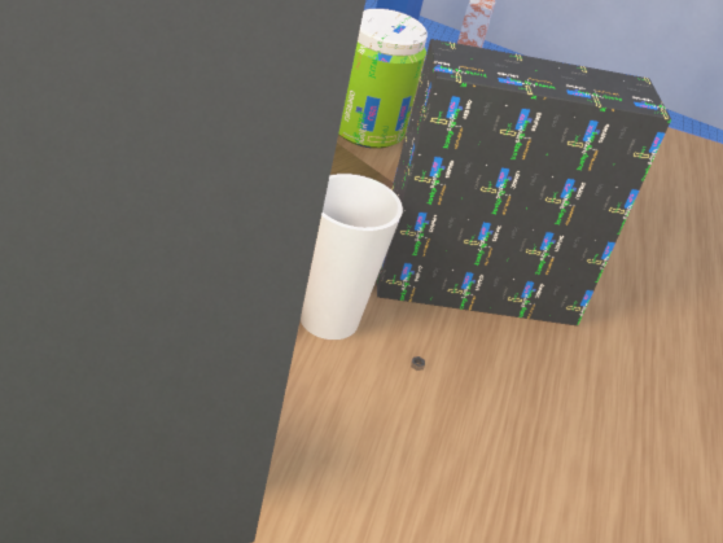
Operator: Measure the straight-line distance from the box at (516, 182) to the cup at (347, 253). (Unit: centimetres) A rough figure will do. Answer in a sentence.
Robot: The distance of the box at (516, 182) from the cup at (347, 253) is about 14 centimetres.
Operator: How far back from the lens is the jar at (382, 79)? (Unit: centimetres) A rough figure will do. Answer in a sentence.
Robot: Along the camera's viewing axis, the jar at (382, 79) is 87 centimetres out.
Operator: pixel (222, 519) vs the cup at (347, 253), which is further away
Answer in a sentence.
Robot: Seen from the camera, of pixel (222, 519) and the cup at (347, 253) the further one is the cup at (347, 253).
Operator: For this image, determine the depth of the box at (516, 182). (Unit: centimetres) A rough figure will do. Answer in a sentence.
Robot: In this image, the depth of the box at (516, 182) is roughly 67 centimetres.
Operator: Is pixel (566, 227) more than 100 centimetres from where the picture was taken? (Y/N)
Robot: N
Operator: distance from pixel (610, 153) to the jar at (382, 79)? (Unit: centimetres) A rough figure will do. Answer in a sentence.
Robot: The Euclidean distance from pixel (610, 153) to the jar at (382, 79) measures 28 centimetres.
